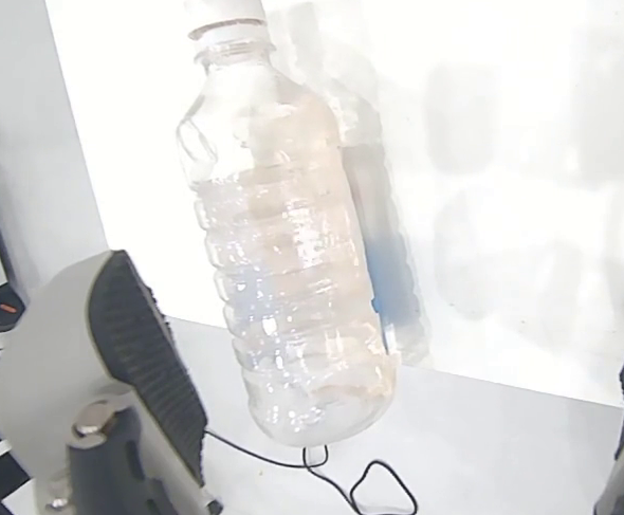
How far is the spot at [468, 440] from where the picture was taken? Looks like 0.999 m.
What's the distance from my viewpoint to the spot at [540, 435]? Looks like 0.897 m.
From the camera's point of view, which is nearer: the spot at [338, 504] or the spot at [430, 491]? The spot at [430, 491], by the look of it.
